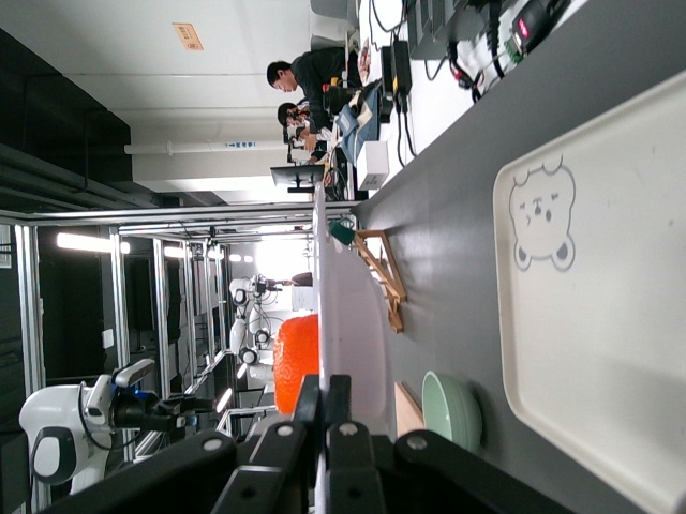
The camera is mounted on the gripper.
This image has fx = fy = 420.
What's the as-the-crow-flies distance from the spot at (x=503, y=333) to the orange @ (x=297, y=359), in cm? 32.8 centimetres
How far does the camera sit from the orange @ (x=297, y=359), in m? 0.208 metres
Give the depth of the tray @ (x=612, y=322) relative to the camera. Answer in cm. 30.5 centimetres
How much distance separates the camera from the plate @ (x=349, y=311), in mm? 179 millimetres
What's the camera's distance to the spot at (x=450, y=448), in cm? 10.9 centimetres
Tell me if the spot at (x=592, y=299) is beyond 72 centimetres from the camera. no
